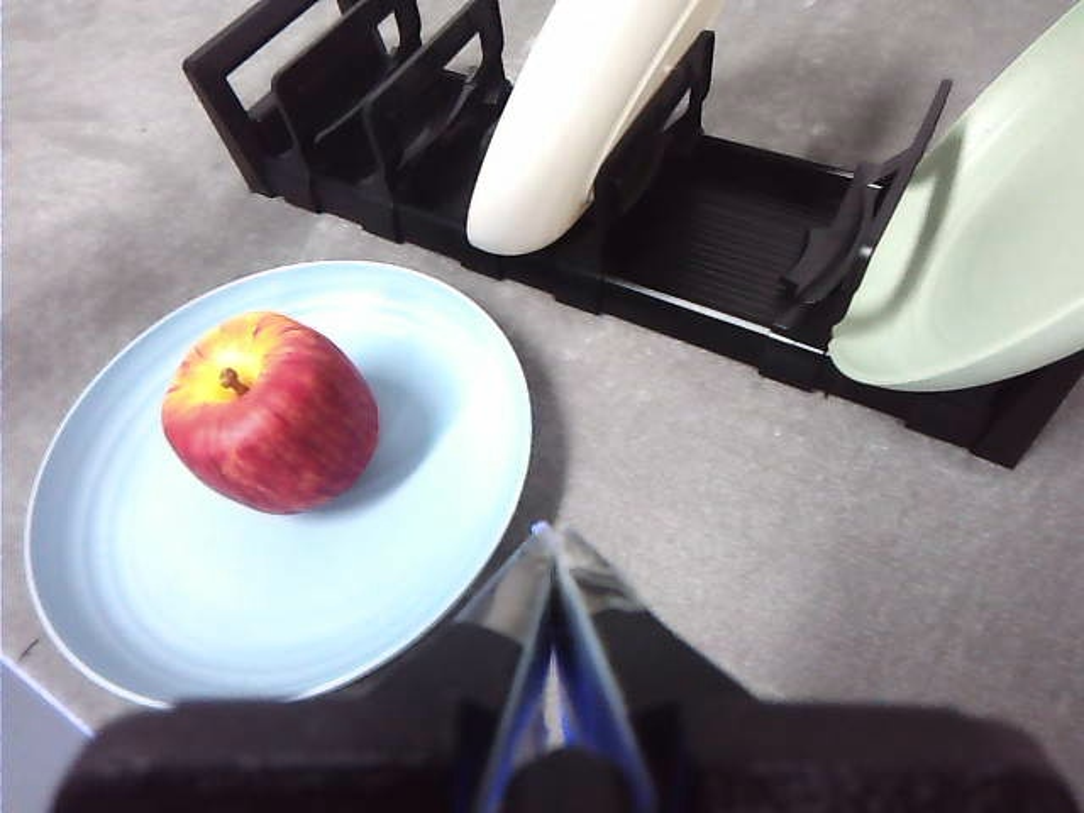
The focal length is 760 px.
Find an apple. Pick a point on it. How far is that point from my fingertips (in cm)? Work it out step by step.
Where the fingertips would meet: at (554, 551), depth ≈ 13.4 cm
Apple: at (268, 410), depth ≈ 25.8 cm
Forward = object depth − fingertip depth = 25.8 − 13.4 = 12.4 cm
Right of the fingertips ≈ -9.7 cm
Down from the fingertips ≈ -2.4 cm
Straight-line distance = √(forward² + right² + down²) = √(12.4² + (-9.7)² + (-2.4)²) = 15.9 cm
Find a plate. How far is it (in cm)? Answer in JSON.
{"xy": [175, 591], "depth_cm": 29.3}
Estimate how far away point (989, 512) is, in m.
0.278
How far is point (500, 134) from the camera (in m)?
0.232
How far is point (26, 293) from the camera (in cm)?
39.8
